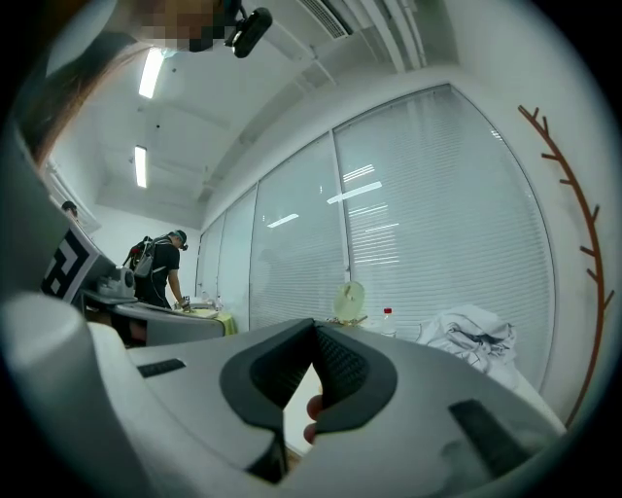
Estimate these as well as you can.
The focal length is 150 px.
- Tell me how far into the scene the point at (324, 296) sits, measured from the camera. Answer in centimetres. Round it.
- 87 centimetres.
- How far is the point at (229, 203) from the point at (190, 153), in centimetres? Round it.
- 147 centimetres.
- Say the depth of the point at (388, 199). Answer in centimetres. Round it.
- 74 centimetres.
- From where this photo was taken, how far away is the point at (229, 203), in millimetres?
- 2245 millimetres.
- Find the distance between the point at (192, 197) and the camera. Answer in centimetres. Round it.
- 335 centimetres.
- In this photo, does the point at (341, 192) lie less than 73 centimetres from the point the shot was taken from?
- No.
